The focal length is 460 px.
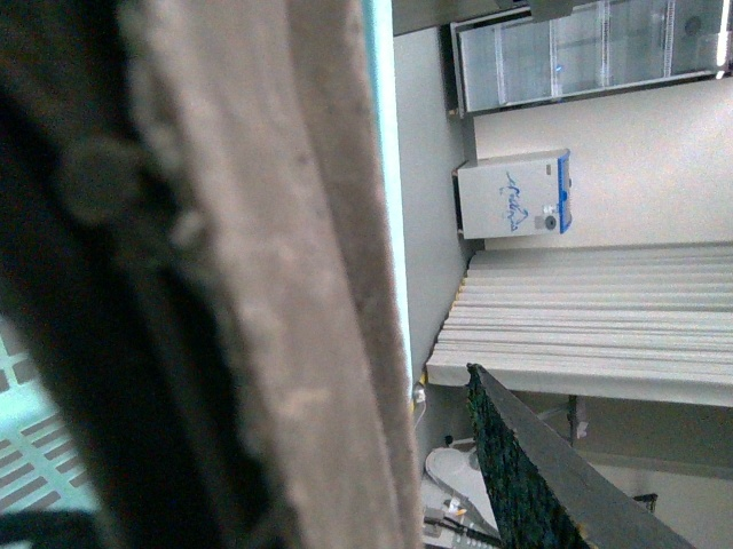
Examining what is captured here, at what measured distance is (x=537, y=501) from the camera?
6.9 cm
